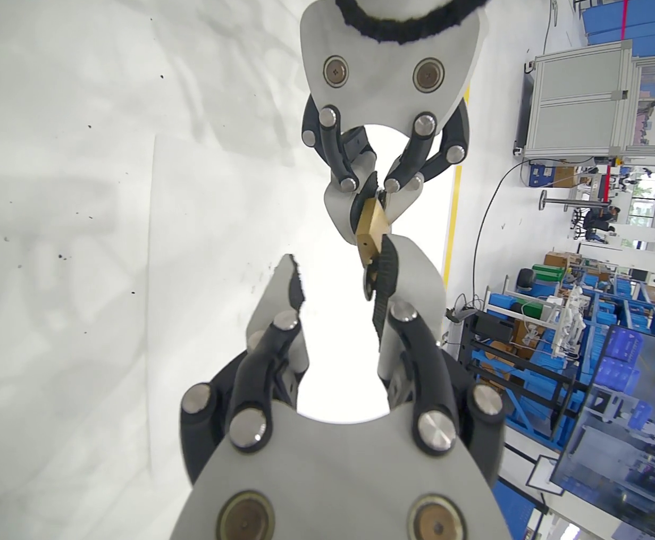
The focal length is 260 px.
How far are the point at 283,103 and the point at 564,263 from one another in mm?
6302

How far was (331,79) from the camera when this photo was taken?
101 mm

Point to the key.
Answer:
(368, 280)

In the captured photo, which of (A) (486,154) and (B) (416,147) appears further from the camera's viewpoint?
(A) (486,154)

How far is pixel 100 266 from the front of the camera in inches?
6.39

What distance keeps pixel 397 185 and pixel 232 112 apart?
149mm

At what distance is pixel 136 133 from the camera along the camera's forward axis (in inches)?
6.13

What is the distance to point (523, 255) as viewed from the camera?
11.495 feet

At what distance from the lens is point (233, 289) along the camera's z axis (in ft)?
0.719

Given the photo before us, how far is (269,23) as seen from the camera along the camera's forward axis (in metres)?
0.184

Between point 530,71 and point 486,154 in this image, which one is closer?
point 486,154

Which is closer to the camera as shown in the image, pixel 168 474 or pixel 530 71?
pixel 168 474

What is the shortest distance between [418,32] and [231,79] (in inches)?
6.19

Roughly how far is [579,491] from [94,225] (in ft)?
10.209

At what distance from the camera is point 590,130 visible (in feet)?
6.398

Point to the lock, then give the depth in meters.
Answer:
[370, 229], 0.133 meters

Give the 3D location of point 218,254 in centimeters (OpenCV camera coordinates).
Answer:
(-8.8, -1.3, 20.6)

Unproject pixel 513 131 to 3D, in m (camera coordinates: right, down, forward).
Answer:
(1.858, -1.378, 2.320)

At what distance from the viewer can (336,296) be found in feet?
0.971
